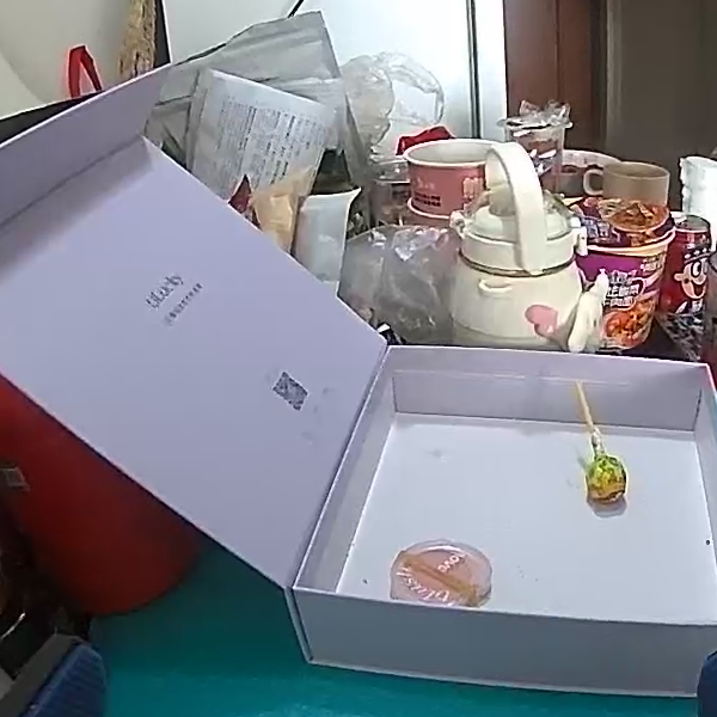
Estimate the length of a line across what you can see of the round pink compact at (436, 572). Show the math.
Real span ≈ 5.4 cm
Endpoints: (392, 568), (491, 577)
Span in the image = √((491 − 392)² + (577 − 568)²) = 99 px
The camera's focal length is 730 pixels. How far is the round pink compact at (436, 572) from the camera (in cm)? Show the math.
Distance = focal length × real span / span in the image = 730 × 5.4 / 99 = 39.8 cm
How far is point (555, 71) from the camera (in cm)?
356.4
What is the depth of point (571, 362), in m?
0.481
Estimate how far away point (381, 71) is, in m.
0.748
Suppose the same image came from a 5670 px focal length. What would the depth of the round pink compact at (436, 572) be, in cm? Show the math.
Distance = focal length × real span / span in the image = 5670 × 5.4 / 99 = 309.3 cm
